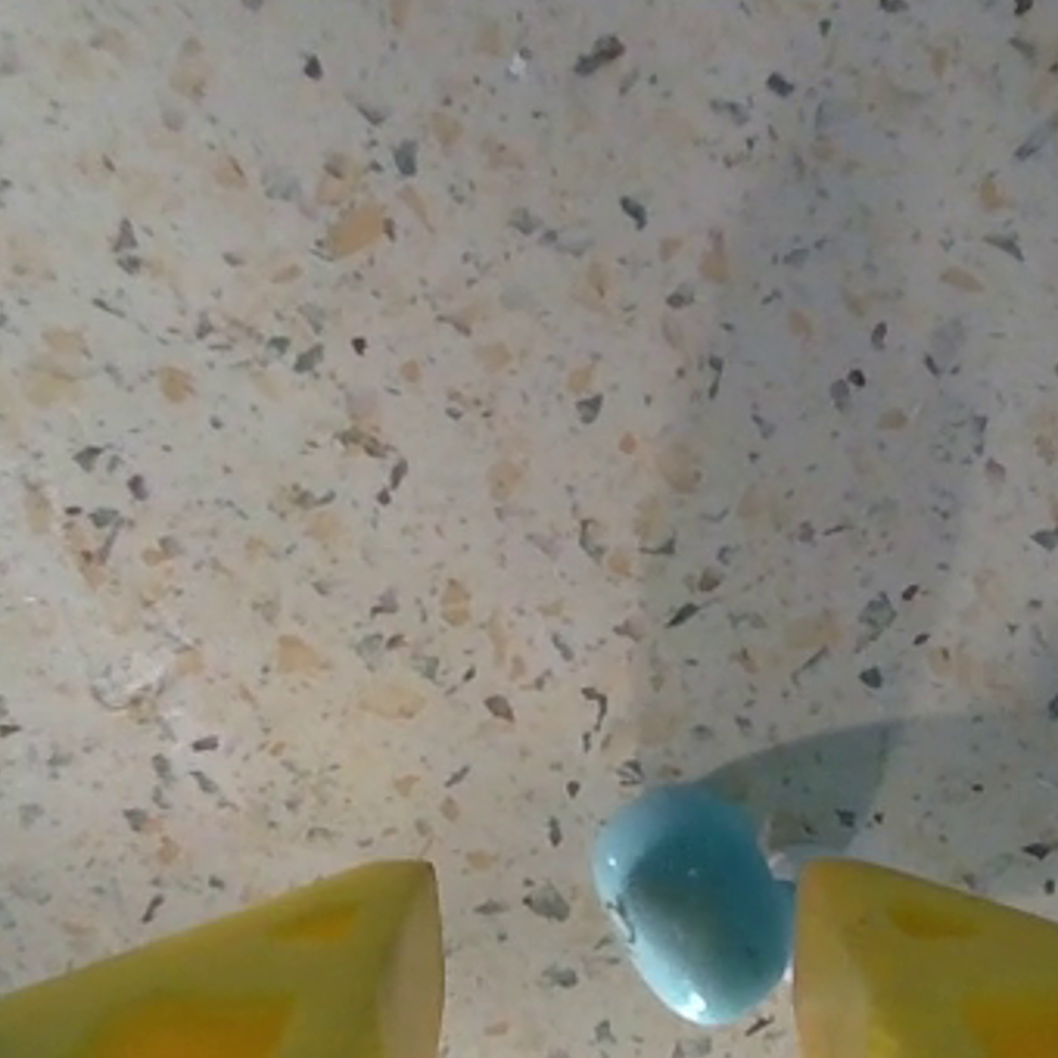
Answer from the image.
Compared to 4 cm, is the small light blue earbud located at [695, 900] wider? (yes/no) No
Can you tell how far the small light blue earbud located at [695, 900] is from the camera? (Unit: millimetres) Approximately 107 mm.
